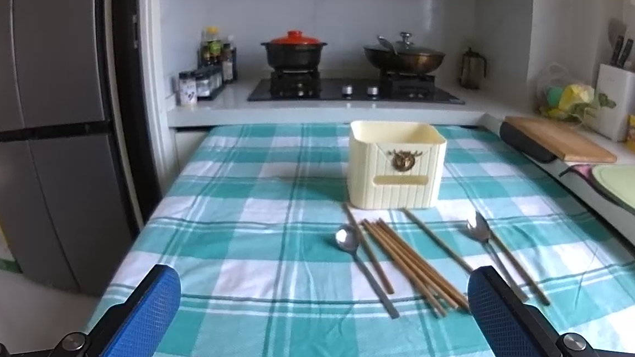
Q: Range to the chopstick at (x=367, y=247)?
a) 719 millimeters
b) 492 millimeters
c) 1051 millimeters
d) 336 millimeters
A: b)
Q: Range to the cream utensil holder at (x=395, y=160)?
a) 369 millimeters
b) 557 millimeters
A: b)
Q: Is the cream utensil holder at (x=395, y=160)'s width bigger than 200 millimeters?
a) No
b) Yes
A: a)
